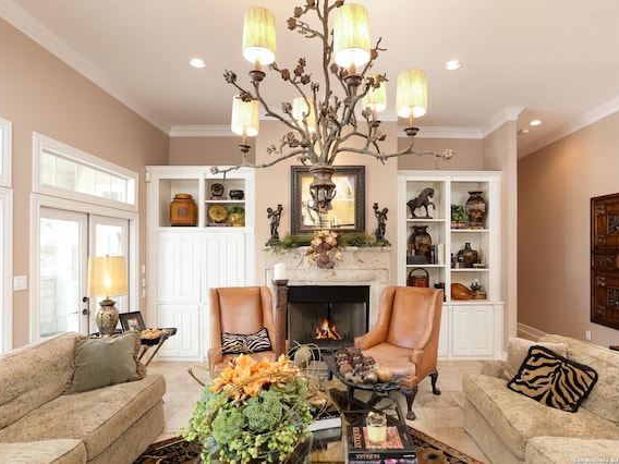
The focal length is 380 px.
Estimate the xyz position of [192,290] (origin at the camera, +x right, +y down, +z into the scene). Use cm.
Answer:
(-147, 73, 481)

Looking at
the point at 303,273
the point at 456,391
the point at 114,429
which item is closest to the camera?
the point at 114,429

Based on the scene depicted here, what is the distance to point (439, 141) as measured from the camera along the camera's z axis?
5.33 m

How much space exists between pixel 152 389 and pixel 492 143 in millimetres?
4841

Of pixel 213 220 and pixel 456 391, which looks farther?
pixel 213 220

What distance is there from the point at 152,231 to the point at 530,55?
4.47m

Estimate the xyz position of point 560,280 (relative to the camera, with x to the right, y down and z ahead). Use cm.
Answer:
(351, 68, 519)

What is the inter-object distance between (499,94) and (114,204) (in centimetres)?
432

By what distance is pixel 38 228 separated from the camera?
9.85ft

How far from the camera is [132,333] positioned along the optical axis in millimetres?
2849

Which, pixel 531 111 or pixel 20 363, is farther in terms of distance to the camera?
pixel 531 111

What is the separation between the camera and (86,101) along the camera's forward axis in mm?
3602

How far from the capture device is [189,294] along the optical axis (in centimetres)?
481

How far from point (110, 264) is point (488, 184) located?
4.38 metres

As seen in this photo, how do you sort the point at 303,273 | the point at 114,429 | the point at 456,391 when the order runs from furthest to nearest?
the point at 303,273, the point at 456,391, the point at 114,429

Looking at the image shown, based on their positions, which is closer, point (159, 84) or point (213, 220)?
point (159, 84)

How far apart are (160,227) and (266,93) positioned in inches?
85.3

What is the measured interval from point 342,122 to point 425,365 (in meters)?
2.44

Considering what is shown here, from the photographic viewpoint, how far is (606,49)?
3.10m

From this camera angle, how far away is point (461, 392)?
3646mm

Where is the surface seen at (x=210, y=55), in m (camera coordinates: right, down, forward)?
(-0.86, -1.55, 3.34)

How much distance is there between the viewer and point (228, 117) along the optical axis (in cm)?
485

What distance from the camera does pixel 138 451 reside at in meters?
2.54
